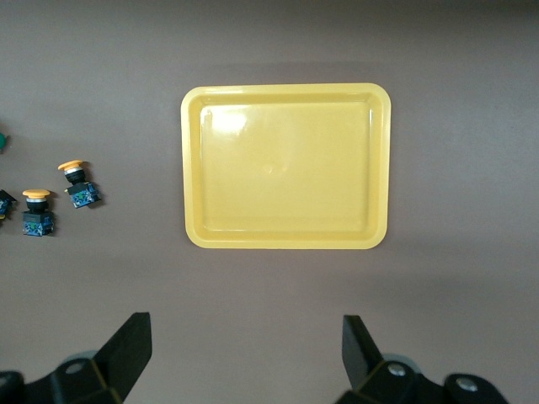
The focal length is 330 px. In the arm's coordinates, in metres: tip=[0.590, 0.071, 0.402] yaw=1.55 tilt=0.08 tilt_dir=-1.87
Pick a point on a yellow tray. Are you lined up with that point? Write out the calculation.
Yellow tray: pixel (287, 162)
Going straight down, the gripper lands at: (281, 215)
Error right in the picture ≈ 0.011 m
Error up in the picture ≈ 0.092 m
Picture right, in the arm's axes = (cos(yaw), sin(yaw)) = (cos(1.55), sin(1.55)) = (0.021, 1.000)
Picture up, in the arm's axes = (-sin(yaw), cos(yaw)) = (-1.000, 0.021)
Move = error right · picture right + error up · picture up = 0.011 · (0.021, 1.000) + 0.092 · (-1.000, 0.021) = (-0.092, 0.013) m
Goal = tip + move = (0.590, 0.071) + (-0.092, 0.013) = (0.498, 0.084) m
Length of the move = √((-0.092)² + 0.013²) = 0.093 m
Lined up (within 0.02 m)? 0.093 ≥ 0.02, so no
